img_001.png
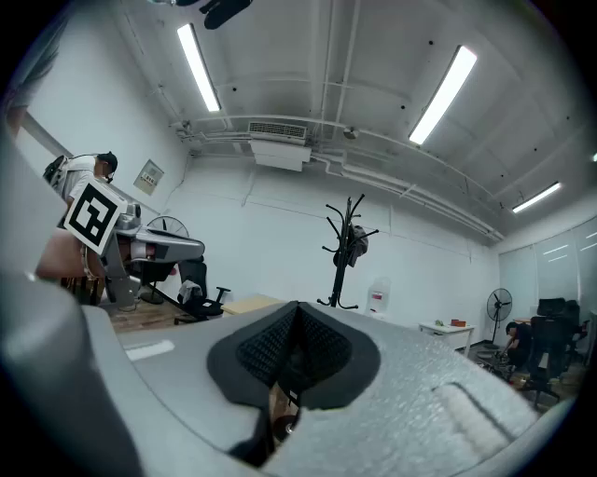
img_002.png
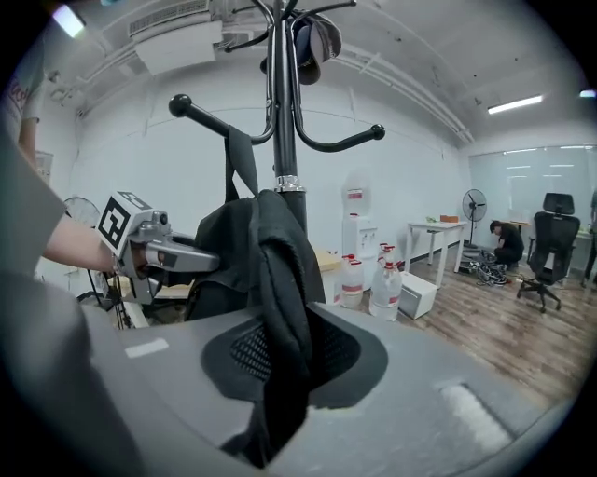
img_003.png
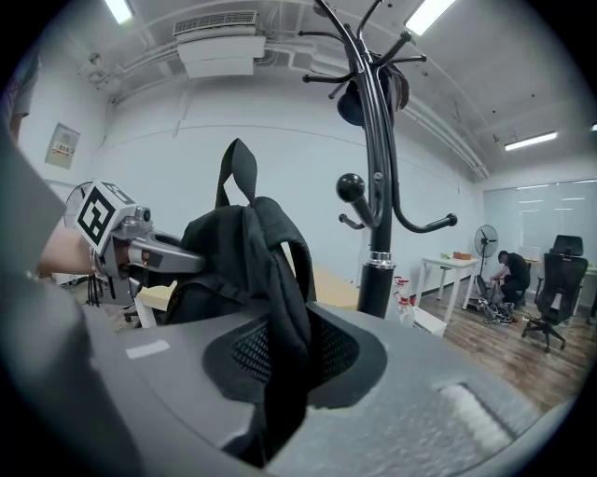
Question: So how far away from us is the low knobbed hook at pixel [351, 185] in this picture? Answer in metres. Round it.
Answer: ~0.1 m

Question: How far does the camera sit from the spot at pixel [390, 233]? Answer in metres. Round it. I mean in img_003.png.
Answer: ~0.2 m

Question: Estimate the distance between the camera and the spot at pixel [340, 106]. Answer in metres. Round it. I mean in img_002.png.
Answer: ~1.3 m

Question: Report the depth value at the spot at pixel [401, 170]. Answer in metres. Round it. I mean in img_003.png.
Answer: ~1.6 m

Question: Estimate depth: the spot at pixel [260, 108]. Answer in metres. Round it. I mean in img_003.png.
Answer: ~1.2 m

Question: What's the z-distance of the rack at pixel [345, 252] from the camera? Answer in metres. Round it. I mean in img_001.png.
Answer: ~0.8 m

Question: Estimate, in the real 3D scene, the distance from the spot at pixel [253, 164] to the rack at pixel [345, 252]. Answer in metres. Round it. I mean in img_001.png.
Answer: ~2.5 m

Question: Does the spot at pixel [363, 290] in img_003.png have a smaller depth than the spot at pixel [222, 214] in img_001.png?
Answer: yes

